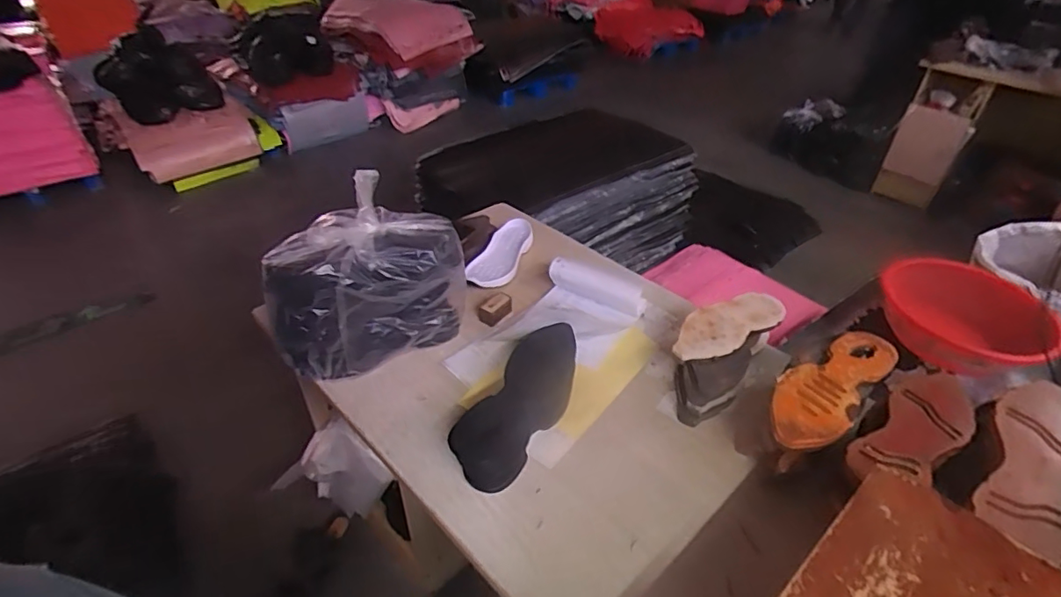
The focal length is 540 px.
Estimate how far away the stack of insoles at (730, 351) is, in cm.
90.5
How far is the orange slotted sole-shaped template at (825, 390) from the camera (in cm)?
75.9
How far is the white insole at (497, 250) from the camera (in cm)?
117.2
